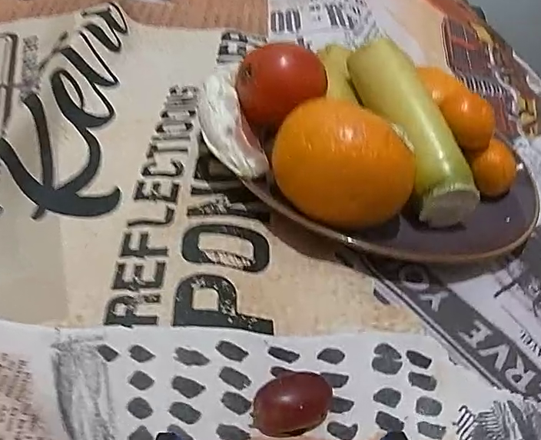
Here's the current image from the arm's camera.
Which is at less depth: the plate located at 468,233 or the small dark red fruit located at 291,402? the small dark red fruit
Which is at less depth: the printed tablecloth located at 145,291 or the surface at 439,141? the printed tablecloth located at 145,291
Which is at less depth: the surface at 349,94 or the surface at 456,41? the surface at 349,94
